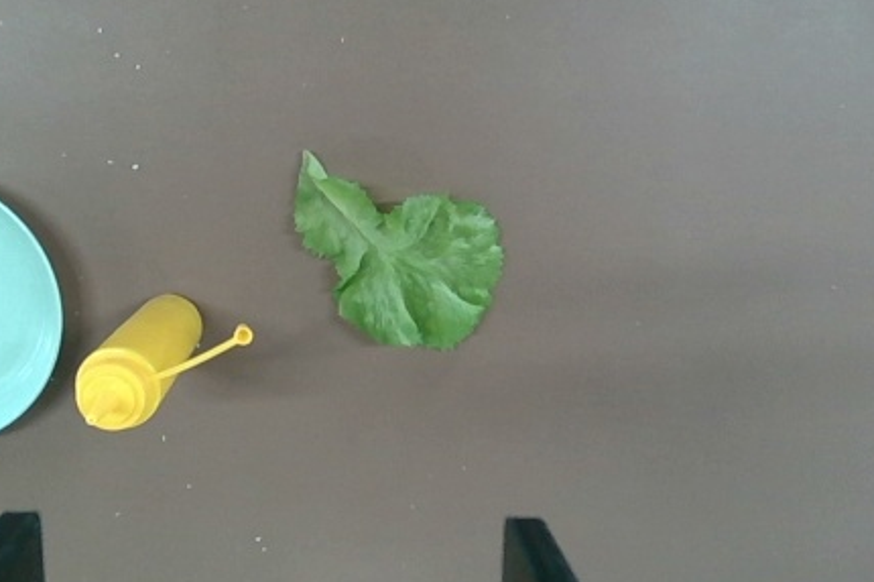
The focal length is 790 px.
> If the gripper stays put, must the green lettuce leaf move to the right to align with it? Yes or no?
no
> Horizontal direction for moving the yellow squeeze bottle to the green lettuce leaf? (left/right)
right
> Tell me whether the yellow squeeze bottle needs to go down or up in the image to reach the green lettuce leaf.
up
